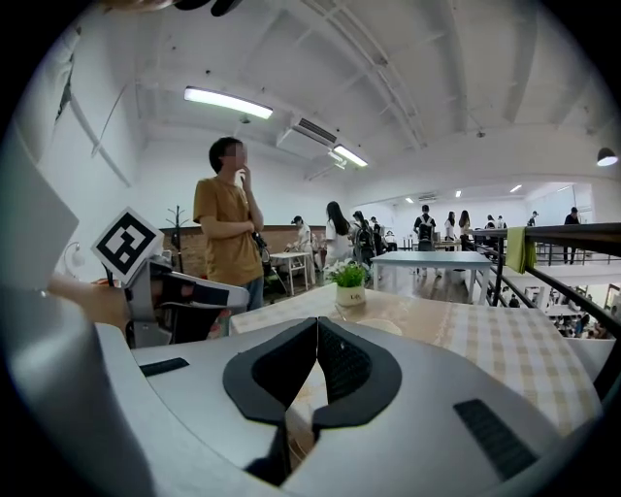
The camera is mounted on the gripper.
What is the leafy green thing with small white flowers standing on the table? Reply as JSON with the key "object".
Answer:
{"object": "potted plant"}
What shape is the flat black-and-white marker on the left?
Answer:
Square, tilted like a diamond
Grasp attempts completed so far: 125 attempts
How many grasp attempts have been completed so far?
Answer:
125 grasp attempts have been completed so far.
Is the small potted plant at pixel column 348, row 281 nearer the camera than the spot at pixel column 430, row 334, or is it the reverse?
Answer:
spot at pixel column 430, row 334
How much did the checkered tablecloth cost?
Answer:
I can't tell its price from a photo.
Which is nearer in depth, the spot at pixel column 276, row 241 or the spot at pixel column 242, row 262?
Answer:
spot at pixel column 242, row 262
